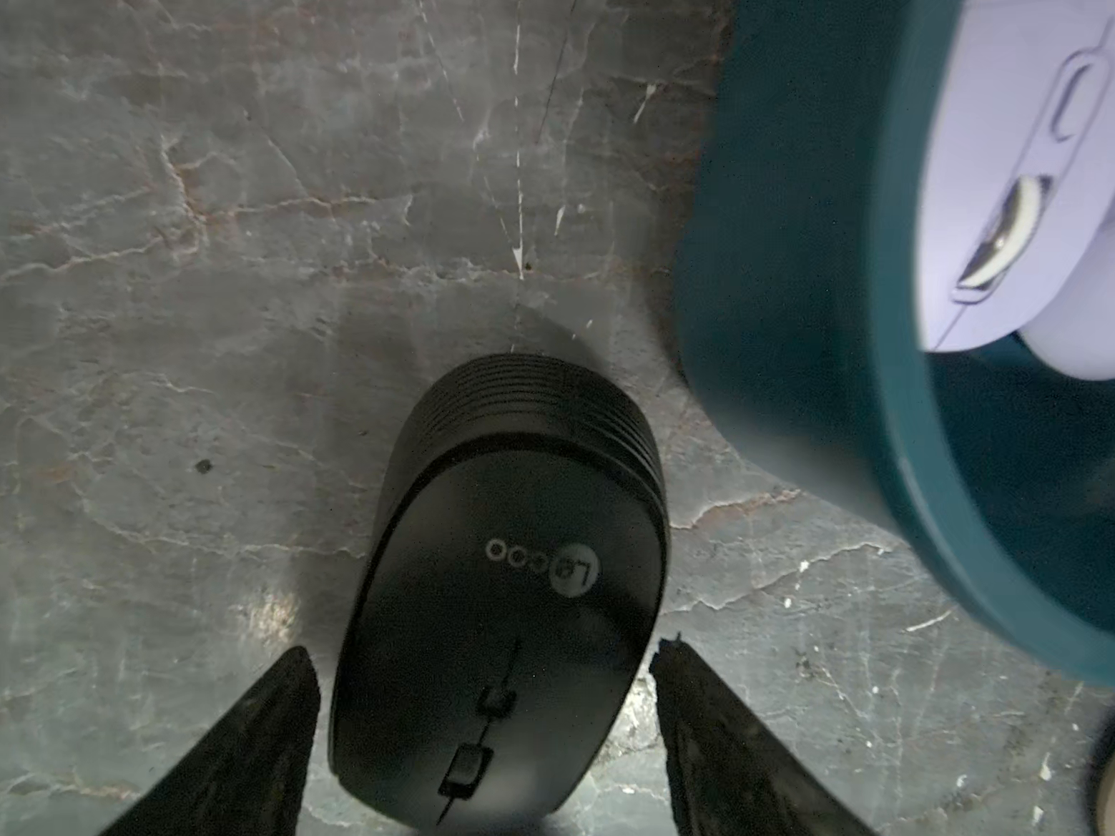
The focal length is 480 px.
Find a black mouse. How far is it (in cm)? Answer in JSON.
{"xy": [508, 593], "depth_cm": 8.3}
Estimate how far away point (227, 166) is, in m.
0.100
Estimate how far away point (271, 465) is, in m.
0.107
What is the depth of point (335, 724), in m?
0.093
